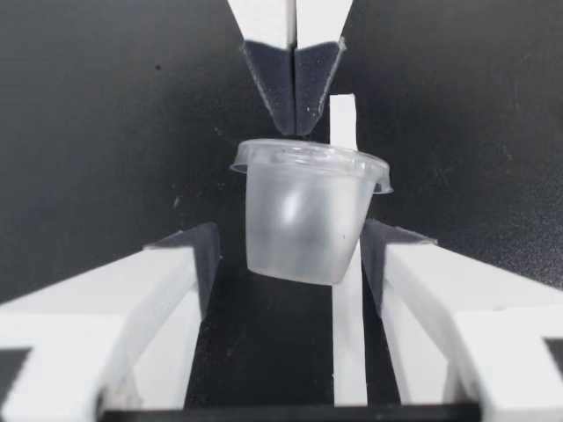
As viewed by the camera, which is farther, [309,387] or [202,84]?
[202,84]

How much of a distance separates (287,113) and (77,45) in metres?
0.096

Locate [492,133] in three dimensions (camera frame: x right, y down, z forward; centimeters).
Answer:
(6.2, -2.4, 17.9)

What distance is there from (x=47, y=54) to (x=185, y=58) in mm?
50

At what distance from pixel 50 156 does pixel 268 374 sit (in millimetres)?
101

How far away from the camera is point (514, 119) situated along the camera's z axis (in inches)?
7.10

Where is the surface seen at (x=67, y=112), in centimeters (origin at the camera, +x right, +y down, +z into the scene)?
(-7.8, -3.3, 19.0)

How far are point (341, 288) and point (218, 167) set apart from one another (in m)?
0.055

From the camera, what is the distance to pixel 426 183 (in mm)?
173

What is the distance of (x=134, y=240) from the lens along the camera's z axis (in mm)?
171

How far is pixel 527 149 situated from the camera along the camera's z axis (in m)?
0.176

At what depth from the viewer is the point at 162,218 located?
173mm

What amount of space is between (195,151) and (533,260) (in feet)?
0.355

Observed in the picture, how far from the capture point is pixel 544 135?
17.7 centimetres

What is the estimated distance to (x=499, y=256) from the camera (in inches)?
6.43

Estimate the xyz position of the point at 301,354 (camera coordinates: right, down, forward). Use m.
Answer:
(0.001, 0.041, 0.155)

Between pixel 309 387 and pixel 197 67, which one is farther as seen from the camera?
pixel 197 67

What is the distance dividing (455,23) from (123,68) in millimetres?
117

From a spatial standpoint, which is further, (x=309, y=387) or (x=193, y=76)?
(x=193, y=76)

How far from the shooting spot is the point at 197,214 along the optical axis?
17.3 cm

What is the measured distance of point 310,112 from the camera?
0.152 m
